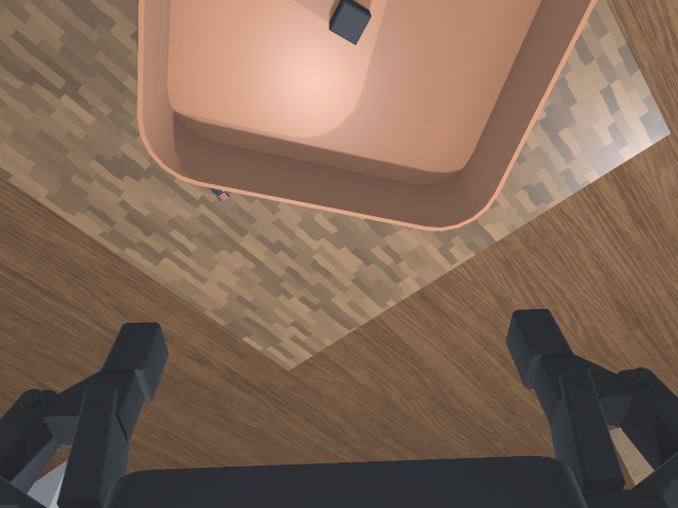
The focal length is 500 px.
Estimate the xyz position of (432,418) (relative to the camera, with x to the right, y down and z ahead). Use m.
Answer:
(0.341, 0.600, 1.834)

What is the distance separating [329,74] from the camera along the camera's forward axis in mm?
460

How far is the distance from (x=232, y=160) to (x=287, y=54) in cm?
10.8

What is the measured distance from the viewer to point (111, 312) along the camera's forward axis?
146.9cm

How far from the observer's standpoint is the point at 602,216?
1312 millimetres

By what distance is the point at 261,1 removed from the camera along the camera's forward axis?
0.421 metres

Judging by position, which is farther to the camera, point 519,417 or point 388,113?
point 519,417

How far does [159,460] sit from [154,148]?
185.4cm

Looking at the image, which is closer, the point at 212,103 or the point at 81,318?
the point at 212,103

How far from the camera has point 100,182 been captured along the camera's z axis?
0.524 meters

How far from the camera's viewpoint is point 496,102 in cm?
47.9

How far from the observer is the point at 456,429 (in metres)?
1.879

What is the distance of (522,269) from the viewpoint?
1.414m

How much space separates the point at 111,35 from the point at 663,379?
1948mm

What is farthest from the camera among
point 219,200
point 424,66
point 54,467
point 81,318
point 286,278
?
point 54,467

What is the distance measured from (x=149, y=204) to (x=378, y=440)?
1.607 meters

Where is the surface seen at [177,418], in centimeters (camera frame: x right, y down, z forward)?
(-57.4, 58.5, 178.9)
